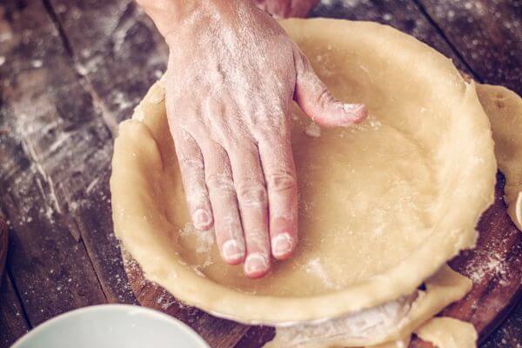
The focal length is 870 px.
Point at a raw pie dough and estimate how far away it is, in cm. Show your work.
Position in the image: (343, 186)
Endpoints: (134, 257), (489, 126)
Size in pixels = sqrt((489 - 134)^2 + (257 - 126)^2) = 378 px
Real size: about 24.5 cm
Distance = focal length * real size / size in pixels = 870 * 24.5 / 378 = 56.4 cm
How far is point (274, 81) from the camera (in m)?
0.574
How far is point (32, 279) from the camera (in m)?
0.630
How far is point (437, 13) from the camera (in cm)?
72.8
